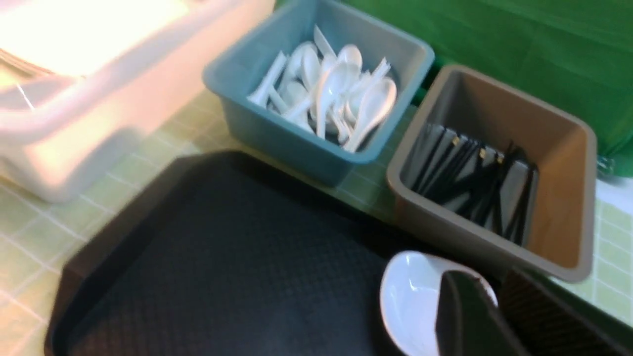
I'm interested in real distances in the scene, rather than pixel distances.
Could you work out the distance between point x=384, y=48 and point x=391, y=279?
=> 14.7 inches.
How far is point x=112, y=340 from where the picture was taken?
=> 16.2 inches.
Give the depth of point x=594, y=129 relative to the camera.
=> 26.0 inches.
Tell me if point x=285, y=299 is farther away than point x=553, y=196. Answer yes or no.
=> No.
